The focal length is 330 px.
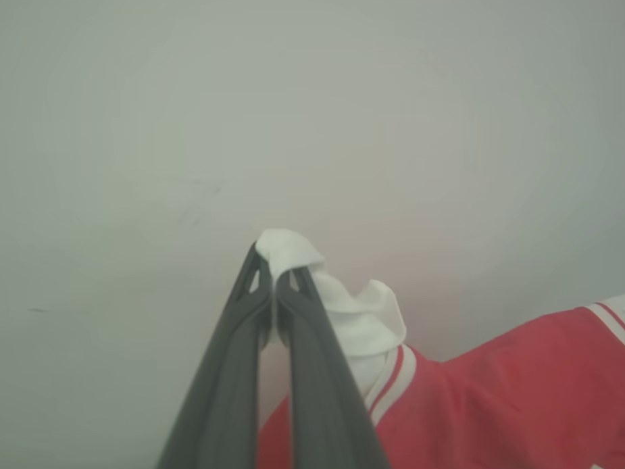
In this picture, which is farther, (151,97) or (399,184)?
(399,184)

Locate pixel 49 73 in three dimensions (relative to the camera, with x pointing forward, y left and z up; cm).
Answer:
(19.4, 17.2, 10.6)

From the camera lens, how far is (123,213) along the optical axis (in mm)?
246

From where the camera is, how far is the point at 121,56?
20.6 cm

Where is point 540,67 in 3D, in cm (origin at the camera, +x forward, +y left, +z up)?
(33.4, -22.7, 16.7)

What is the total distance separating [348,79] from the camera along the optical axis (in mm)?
265

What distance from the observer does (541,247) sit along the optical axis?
1.424 feet

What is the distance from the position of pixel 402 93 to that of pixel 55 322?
0.357 meters

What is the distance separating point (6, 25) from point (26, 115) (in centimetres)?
5.5

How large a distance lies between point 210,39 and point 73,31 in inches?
3.43

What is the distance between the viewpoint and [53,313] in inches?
10.16

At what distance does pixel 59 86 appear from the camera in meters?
0.199

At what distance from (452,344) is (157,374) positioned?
14.36 inches

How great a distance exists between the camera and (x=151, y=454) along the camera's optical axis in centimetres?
35.8

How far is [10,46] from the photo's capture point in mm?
181

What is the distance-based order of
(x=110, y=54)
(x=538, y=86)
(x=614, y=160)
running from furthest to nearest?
1. (x=614, y=160)
2. (x=538, y=86)
3. (x=110, y=54)

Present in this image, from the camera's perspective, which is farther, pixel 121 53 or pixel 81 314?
pixel 81 314
